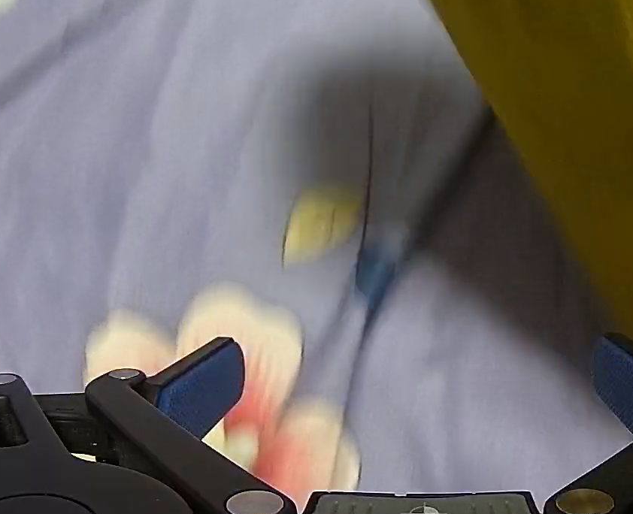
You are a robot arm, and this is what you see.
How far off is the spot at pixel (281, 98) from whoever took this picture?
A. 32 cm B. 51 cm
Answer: A
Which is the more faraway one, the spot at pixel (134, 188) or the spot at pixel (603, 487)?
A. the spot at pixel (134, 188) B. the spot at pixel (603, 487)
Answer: A
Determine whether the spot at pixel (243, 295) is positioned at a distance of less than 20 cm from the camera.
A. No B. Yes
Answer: A
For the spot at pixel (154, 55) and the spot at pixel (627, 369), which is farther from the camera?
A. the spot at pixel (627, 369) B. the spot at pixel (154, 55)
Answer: B
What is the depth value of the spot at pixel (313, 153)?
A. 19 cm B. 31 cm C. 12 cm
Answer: B
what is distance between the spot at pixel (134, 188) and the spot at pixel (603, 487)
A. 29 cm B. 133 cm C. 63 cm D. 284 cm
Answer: A
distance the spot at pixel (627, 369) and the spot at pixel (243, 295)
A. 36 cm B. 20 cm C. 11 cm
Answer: B
